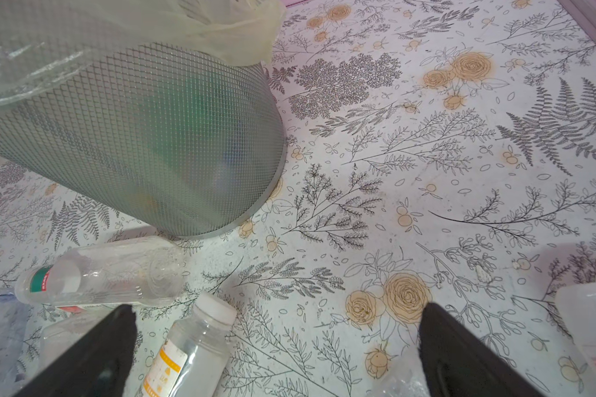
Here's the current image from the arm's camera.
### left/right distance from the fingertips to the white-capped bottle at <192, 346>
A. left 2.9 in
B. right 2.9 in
A

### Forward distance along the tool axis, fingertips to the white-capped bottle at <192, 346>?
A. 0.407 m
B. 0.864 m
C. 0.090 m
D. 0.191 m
C

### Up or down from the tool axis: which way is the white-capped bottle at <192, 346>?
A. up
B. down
B

